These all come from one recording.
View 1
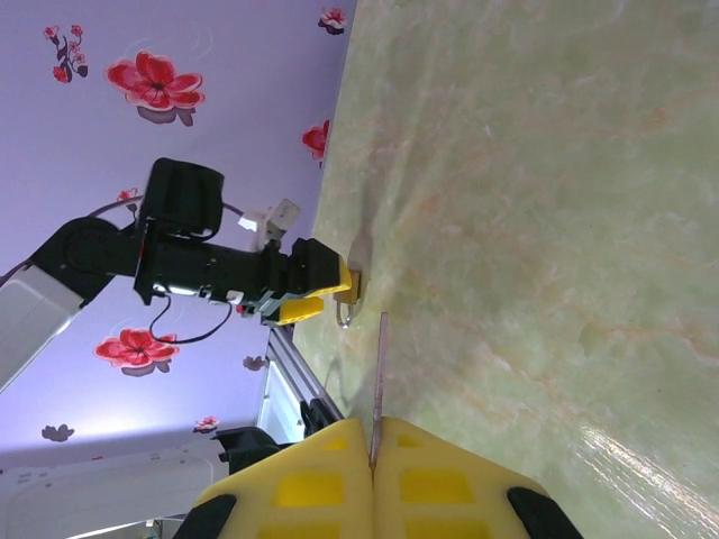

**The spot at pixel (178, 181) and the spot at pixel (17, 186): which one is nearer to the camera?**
That would be the spot at pixel (178, 181).

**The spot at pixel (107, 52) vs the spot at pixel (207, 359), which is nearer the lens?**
The spot at pixel (107, 52) is nearer the lens.

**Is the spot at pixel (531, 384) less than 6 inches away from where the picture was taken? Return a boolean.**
False

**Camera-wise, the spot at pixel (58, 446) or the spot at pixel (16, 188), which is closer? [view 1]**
The spot at pixel (16, 188), I think.

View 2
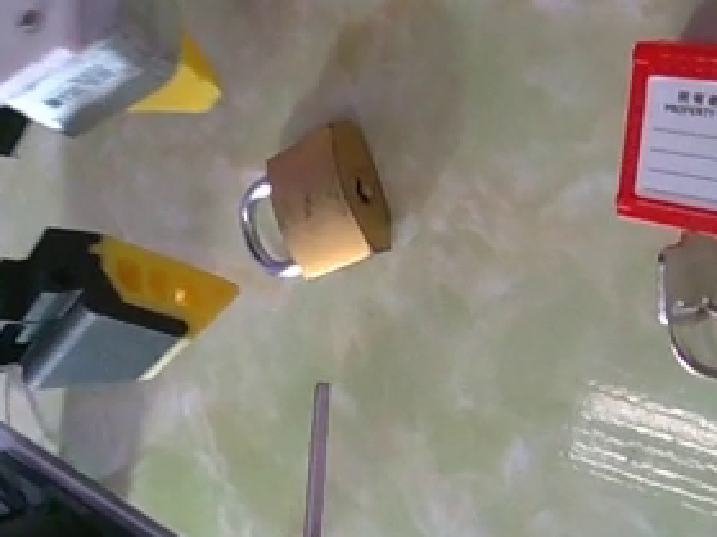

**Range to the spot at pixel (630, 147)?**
Approximately 10.3 inches.

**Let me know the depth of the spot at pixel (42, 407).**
Roughly 23.0 inches from the viewpoint.

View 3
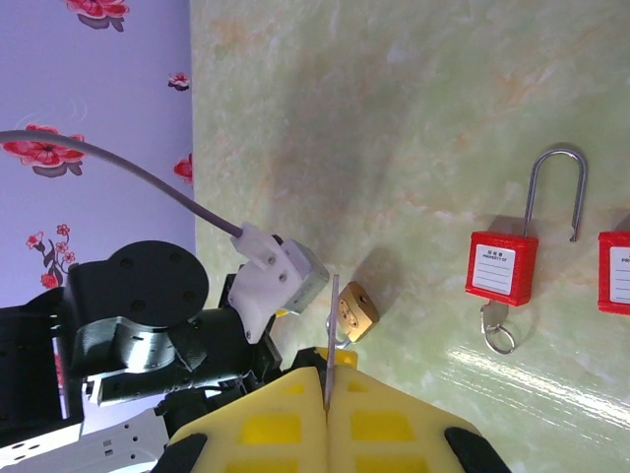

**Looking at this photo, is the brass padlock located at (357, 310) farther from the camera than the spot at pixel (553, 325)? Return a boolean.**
True

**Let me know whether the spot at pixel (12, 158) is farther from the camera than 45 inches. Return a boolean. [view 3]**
False

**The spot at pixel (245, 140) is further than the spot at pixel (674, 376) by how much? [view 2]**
The gap is 4.5 inches.

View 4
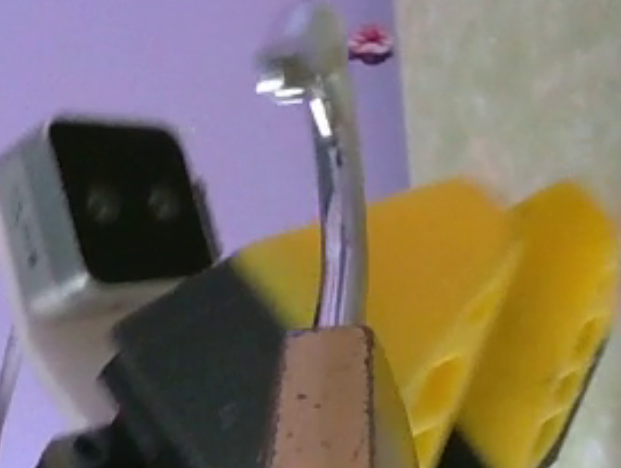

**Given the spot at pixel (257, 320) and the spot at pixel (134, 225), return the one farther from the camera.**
It's the spot at pixel (134, 225).

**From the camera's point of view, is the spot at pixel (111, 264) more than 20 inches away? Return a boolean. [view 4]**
False

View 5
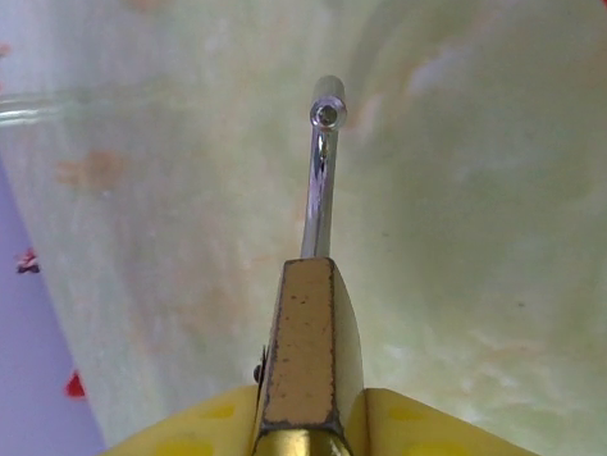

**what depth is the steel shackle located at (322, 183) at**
It's 4.7 inches away.

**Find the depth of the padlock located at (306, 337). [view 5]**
Somewhere near 2.8 inches.

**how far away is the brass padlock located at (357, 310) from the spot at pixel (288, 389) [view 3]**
About 11.7 inches apart.

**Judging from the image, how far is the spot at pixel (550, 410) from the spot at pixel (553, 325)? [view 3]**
Approximately 2.3 inches.

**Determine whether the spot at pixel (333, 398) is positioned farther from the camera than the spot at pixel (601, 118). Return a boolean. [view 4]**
False

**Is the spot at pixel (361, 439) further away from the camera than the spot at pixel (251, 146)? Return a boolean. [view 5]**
False

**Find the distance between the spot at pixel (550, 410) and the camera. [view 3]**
Depth: 10.1 inches.

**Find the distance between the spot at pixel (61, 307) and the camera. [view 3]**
That's 9.1 inches.

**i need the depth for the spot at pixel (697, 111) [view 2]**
Close to 9.8 inches.

